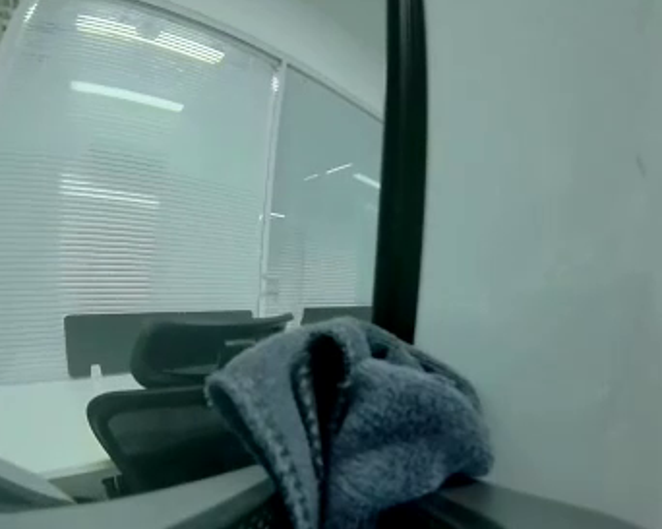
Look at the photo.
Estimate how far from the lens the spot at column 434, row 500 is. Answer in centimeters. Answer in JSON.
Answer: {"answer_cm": 6.1}
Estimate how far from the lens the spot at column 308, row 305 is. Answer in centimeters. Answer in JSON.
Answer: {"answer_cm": 172.7}
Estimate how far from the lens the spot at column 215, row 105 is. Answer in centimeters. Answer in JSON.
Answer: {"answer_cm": 132.4}
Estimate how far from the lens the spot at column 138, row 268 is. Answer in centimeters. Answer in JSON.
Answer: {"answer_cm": 111.1}
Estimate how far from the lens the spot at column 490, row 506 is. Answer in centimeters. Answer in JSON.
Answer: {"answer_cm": 5.4}
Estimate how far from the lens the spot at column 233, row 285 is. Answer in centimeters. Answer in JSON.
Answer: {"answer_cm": 140.4}
